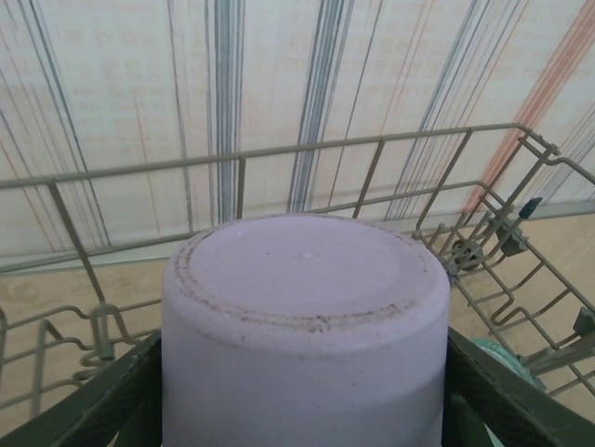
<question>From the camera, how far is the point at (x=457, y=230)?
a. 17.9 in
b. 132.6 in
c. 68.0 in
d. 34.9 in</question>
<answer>a. 17.9 in</answer>
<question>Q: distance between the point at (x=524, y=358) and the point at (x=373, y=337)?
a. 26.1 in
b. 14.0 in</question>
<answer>b. 14.0 in</answer>
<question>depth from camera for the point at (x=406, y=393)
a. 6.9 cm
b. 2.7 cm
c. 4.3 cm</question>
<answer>a. 6.9 cm</answer>
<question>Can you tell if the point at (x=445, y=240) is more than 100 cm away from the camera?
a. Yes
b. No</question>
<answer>b. No</answer>
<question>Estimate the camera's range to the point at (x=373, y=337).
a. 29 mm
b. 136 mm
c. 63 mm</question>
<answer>c. 63 mm</answer>
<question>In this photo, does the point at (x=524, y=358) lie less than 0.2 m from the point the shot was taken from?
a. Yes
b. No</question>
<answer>b. No</answer>
